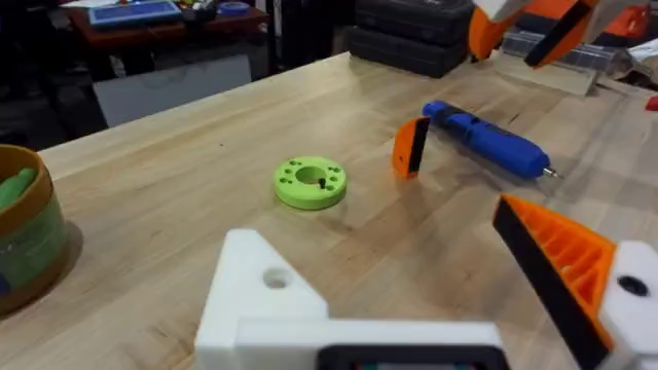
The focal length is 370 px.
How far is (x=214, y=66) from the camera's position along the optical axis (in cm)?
156.8

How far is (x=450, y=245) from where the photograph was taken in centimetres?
40.3

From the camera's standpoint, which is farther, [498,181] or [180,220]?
[498,181]

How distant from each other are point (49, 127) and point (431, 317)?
2.624 m

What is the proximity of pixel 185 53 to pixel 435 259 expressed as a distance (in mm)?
1488

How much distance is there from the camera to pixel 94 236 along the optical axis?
0.397 metres

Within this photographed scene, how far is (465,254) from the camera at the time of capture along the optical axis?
39.3 cm

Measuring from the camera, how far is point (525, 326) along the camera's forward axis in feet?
1.075

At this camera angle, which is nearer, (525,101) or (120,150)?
(120,150)

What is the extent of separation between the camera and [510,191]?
482 millimetres

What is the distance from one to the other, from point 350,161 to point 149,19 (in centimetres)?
120.1

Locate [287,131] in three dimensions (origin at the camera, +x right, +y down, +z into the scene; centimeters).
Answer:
(-6.1, -9.1, 58.8)

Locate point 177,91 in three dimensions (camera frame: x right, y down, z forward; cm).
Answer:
(-60.7, -39.4, 152.7)

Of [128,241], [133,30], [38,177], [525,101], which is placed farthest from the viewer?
[133,30]

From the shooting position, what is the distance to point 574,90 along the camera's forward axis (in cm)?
73.6

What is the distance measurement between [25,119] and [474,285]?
284.0 cm

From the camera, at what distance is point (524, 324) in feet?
1.081
